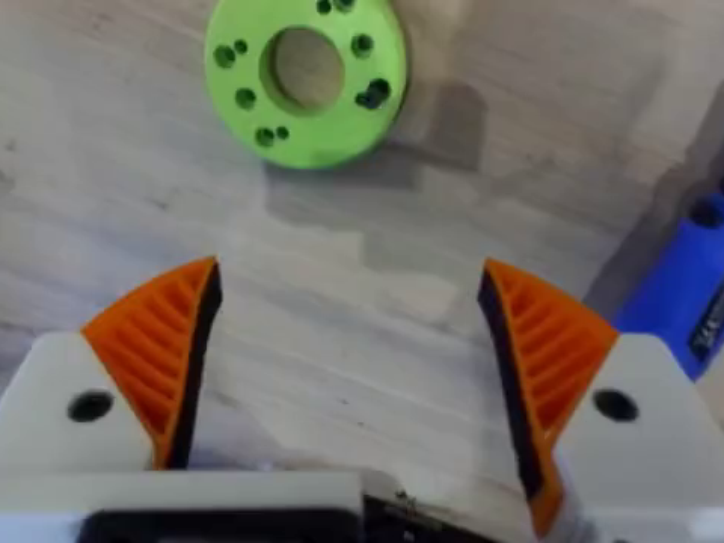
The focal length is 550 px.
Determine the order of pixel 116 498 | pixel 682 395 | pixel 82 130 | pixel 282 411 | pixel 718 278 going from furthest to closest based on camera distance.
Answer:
pixel 282 411 > pixel 82 130 > pixel 718 278 > pixel 682 395 > pixel 116 498

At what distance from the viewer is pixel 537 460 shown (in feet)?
0.363

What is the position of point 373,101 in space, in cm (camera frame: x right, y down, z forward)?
(0.5, -7.4, 23.8)

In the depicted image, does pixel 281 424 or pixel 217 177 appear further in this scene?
pixel 281 424

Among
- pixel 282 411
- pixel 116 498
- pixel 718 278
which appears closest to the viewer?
pixel 116 498

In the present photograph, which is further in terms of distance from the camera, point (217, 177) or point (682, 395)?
point (217, 177)

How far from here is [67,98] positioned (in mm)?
271

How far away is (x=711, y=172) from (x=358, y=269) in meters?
0.172

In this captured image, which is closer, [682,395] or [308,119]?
[682,395]

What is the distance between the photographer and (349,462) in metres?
0.364

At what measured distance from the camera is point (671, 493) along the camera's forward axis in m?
0.098

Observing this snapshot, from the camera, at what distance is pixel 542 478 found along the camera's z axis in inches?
4.27

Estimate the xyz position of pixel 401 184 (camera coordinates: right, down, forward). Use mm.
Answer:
(20, -43, 275)

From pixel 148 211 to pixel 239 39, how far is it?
11.2cm

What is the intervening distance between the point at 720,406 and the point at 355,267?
0.217 meters

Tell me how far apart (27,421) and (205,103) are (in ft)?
0.631

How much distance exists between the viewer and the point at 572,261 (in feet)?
0.933

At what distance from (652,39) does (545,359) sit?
0.574 feet

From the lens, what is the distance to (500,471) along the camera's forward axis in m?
0.354

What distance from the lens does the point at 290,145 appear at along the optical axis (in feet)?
0.821

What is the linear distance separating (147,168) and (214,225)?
46 millimetres

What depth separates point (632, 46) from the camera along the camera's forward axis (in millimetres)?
238

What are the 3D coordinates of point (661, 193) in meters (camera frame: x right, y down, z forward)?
(0.140, -0.037, 0.265)
